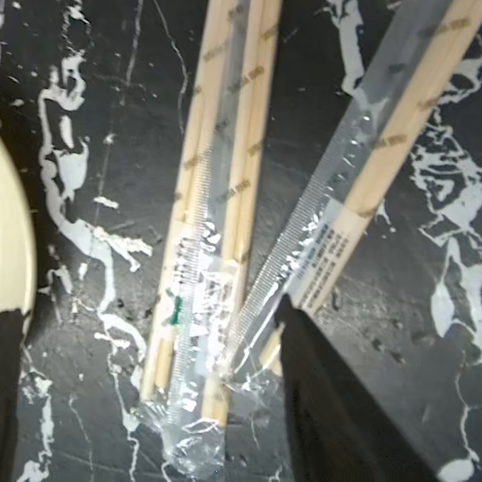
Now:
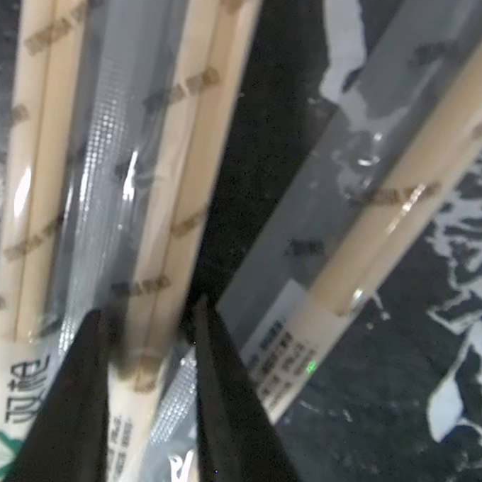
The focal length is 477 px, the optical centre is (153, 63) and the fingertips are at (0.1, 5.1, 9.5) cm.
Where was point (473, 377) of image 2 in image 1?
[457, 283]
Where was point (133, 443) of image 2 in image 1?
[233, 298]
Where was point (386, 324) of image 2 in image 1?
[394, 236]
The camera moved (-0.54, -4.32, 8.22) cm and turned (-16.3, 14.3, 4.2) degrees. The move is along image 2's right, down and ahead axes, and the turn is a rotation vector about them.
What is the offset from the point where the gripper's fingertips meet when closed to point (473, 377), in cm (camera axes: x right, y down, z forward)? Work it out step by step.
In image 1: (457, 283)
Lens distortion: small
Without the rotation = (457, 283) rotated by (16.3, -14.3, -4.2) degrees = (302, 104)
Disparity in y = 104 − 377 = -273 px
Pixels from centre = 104 − 63 = 41 px
Depth = (focal length × move down − pixels from centre × move ahead) / disparity = (477 × (-4.32) − 41 × 8.22) / (-273) = (-2060.64 − 337.02) / (-273) = -2397.66 / (-273) = 8.8 cm
Right of the camera ≈ 5.9 cm
Down from the camera ≈ 5.4 cm
From the fingertips = (right, down, depth) − fingertips = (5.9, 5.4, 8.8) − (0.1, 5.1, 9.5) = (5.8, 0.3, -0.7) cm
Between the fingers? no
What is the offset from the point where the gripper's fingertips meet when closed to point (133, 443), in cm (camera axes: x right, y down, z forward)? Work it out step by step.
In image 1: (233, 298)
Lens distortion: small
Without the rotation = (233, 298) rotated by (16.3, -14.3, -4.2) degrees = (121, 143)
Disparity in y = 143 − 443 = -300 px
Pixels from centre = 143 − 63 = 80 px
Depth = (focal length × move down − pixels from centre × move ahead) / disparity = (477 × (-4.32) − 80 × 8.22) / (-300) = (-2060.64 − 657.6) / (-300) = -2718.24 / (-300) = 9.1 cm
Right of the camera ≈ -0.4 cm
Down from the camera ≈ 6.8 cm
From the fingertips = (right, down, depth) − fingertips = (-0.4, 6.8, 9.1) − (0.1, 5.1, 9.5) = (-0.5, 1.7, -0.4) cm
Between the fingers? maybe
